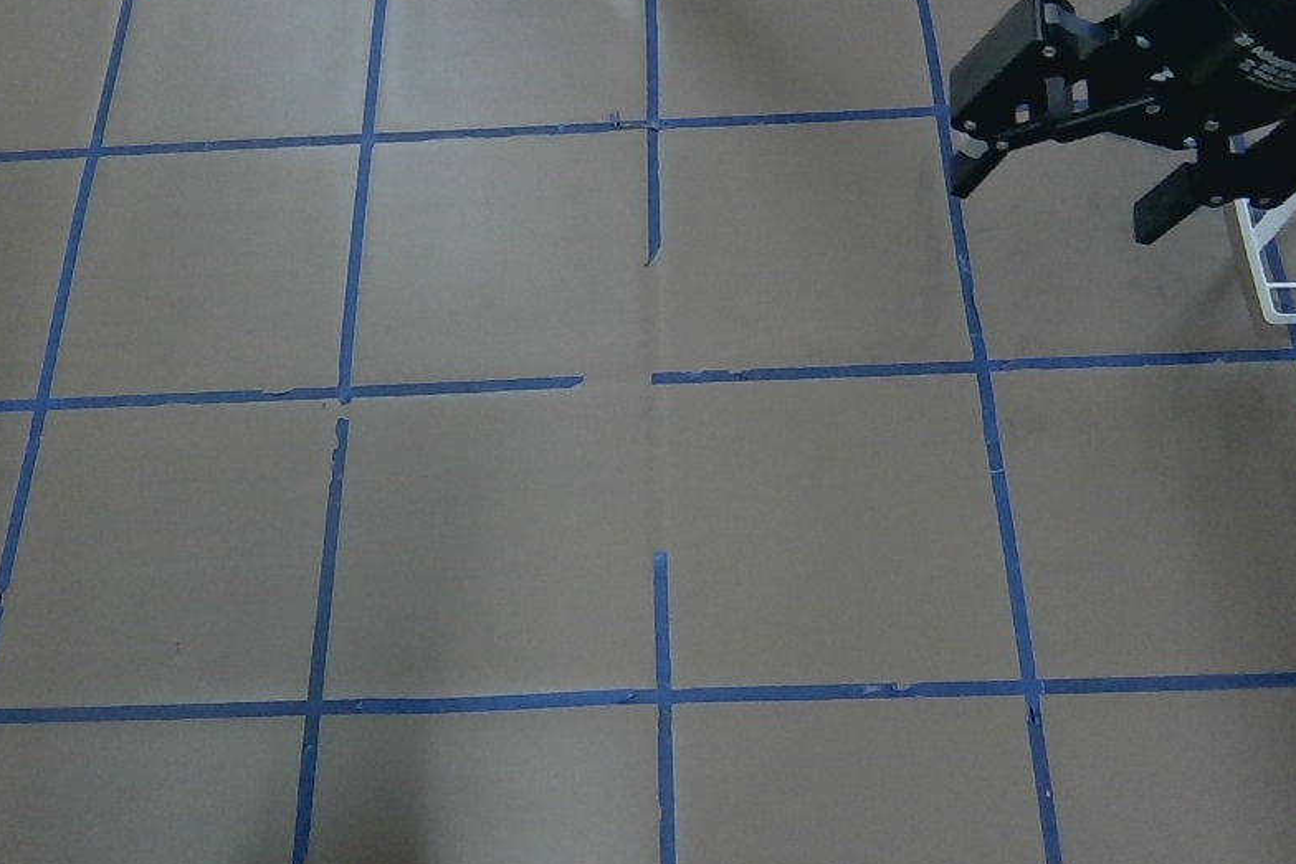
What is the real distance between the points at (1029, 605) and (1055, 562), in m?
0.037
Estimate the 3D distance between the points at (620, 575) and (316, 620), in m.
0.219
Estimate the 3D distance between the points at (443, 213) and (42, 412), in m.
0.350
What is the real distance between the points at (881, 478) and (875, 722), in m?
0.174
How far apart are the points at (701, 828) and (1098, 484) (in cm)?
37.2
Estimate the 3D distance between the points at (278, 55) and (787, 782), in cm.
75.5
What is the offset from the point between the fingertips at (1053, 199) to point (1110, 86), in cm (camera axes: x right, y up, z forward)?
-1.1, 2.7, -8.8
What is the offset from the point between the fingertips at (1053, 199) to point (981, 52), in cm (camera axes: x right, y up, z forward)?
-5.8, 4.2, -8.3
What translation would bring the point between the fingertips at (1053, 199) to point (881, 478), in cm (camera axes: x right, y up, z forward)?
-1.0, -14.9, 31.5
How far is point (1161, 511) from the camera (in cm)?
82.3
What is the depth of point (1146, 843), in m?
0.732
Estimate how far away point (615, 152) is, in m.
0.976
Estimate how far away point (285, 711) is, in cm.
79.7
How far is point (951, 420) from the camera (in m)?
0.861
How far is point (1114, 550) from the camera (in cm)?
80.9
